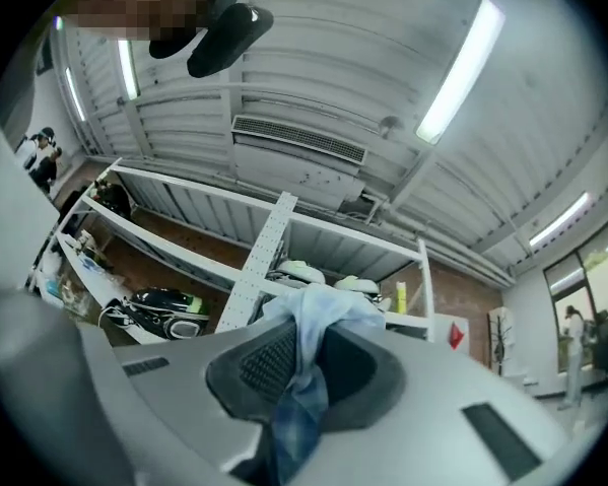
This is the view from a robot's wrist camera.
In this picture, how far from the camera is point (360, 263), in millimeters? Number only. 1119
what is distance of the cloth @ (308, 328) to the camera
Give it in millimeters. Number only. 95
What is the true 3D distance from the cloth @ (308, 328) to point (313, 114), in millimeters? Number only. 1664
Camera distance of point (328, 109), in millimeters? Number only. 1109
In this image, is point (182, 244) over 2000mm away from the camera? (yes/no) No
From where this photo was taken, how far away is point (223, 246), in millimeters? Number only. 1358
